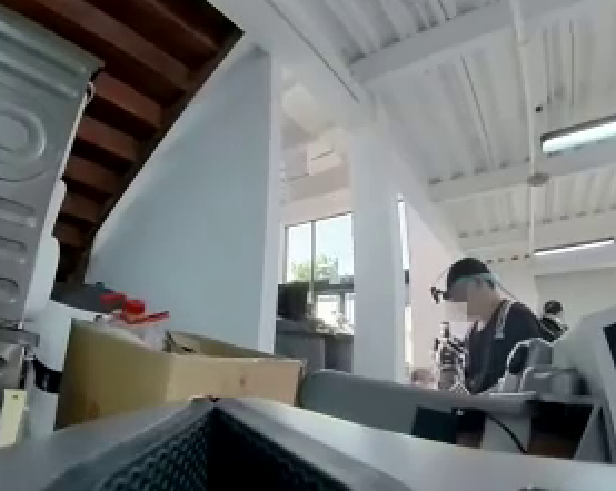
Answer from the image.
point <110, 154> range from camera ... 1.7 meters.
point <267, 34> depth value ... 1.6 meters.
point <319, 21> distance from lens ... 1.8 meters.
camera-to-point <96, 32> distance ... 1.2 meters.
camera range to point <225, 209> ... 1.5 meters.
point <78, 221> depth ... 2.0 meters.
straight-line distance point <96, 32> to point <225, 209> ... 1.1 meters.
point <265, 89> camera depth ... 1.6 meters.
